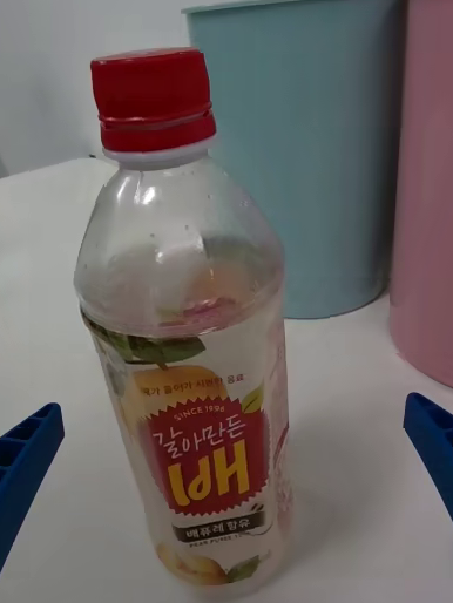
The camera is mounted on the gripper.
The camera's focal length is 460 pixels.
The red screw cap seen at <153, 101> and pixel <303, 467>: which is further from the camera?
Pixel <303, 467>

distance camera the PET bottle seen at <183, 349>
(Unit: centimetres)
12.9 cm

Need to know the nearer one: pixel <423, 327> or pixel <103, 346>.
Pixel <103, 346>

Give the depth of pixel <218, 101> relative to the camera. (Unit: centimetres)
29.5 cm

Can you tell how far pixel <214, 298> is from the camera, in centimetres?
12.5 cm

